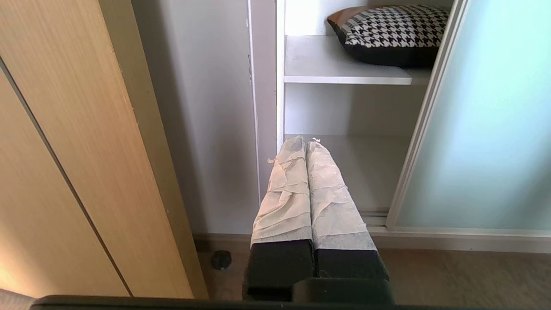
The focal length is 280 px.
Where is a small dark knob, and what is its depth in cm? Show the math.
Pixel: (221, 260)
Edges: (210, 260), (231, 260)
Apparent span = 231 - 210 = 21 px
True span ≈ 6.3 cm
Depth = focal length * true span / apparent span = 280 * 6.3 / 21 = 84.0 cm
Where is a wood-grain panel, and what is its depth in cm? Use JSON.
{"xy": [73, 150], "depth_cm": 35.3}
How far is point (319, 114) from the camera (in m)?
1.269
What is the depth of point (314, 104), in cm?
124.1
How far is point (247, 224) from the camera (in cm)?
83.1
